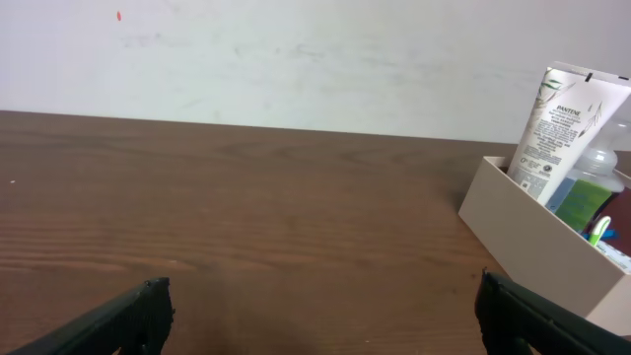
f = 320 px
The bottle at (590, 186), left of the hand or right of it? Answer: right
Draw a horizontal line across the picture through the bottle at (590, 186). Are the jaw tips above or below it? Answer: below
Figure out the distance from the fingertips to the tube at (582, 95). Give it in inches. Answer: 14.3
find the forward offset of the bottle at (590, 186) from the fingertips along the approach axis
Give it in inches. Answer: 9.9
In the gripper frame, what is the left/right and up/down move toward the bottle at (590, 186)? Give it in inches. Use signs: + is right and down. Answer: (12.3, 3.8)
